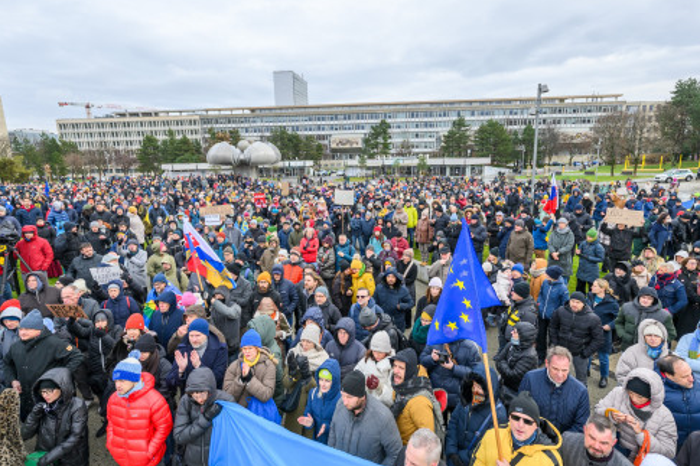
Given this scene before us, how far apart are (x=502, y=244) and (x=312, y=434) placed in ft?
26.6

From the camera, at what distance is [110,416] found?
406 centimetres

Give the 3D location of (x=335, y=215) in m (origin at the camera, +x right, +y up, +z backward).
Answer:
(-0.56, 0.74, -16.62)

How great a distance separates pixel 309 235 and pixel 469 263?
6.50 m

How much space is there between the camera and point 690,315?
6.43 m

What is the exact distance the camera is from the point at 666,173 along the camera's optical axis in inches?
1661

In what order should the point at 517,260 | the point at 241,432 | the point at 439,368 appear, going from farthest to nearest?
the point at 517,260
the point at 439,368
the point at 241,432

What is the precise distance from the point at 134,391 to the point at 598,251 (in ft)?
27.5

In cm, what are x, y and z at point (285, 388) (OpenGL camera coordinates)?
(-79, -192, -496)

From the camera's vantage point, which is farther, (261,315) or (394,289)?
(394,289)

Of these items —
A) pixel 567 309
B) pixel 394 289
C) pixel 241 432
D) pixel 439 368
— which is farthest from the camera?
pixel 394 289

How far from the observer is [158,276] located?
6.57 m

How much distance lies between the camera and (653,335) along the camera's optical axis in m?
4.34

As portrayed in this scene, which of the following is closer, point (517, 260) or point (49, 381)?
point (49, 381)

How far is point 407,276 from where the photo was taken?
27.0 ft

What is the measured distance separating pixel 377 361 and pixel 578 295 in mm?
2894

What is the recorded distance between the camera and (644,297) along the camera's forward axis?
528 cm

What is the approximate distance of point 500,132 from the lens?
6046 centimetres

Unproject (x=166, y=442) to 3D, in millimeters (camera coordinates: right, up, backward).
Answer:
(-2008, -2306, -4508)

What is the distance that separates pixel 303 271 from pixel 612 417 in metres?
5.48

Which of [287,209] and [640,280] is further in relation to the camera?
[287,209]

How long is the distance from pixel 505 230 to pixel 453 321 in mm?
7922

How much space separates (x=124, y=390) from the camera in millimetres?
3889
